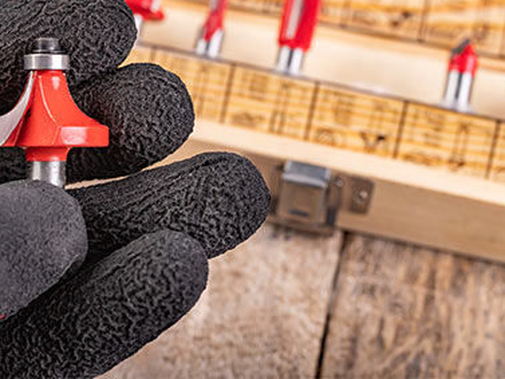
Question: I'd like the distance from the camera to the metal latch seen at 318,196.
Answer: ~0.443 metres

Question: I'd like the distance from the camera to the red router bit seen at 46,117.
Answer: ~0.344 metres

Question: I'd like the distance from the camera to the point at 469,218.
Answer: ~0.446 metres

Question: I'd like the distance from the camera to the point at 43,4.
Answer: ~0.357 metres

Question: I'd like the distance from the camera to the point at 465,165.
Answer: ~0.454 metres

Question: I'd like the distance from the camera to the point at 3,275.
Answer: ~0.324 metres

